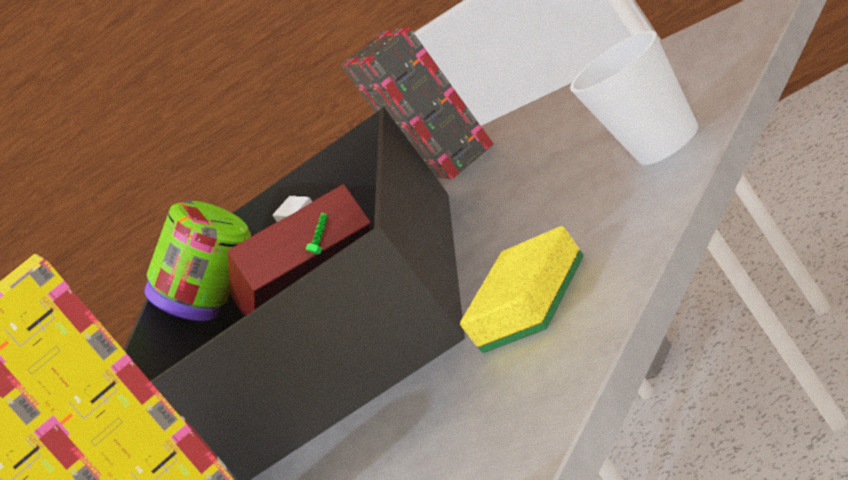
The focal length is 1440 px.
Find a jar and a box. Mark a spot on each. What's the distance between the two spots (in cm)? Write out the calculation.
Jar: pixel (194, 260), depth ≈ 142.9 cm
Box: pixel (287, 247), depth ≈ 139.1 cm
Difference across the image ≈ 9.7 cm
Depth difference = 142.9 - 139.1 = 3.8 cm
Straight-line distance = √(difference across the image² + depth difference²) = √(9.7² + 3.8²) = 10.4 cm
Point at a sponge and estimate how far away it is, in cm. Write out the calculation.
Position in the image: (522, 290)
Opposite edges: (488, 350), (560, 227)
Span in the image = √((560 - 488)² + (350 - 227)²) = 143 px
True span ≈ 11.8 cm
Depth = focal length · true span / span in the image = 1440 · 11.8 / 143 = 118.8 cm
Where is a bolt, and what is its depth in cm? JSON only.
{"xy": [318, 235], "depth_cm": 138.5}
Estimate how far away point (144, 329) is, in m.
1.411
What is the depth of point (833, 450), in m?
2.293
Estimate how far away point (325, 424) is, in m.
1.208
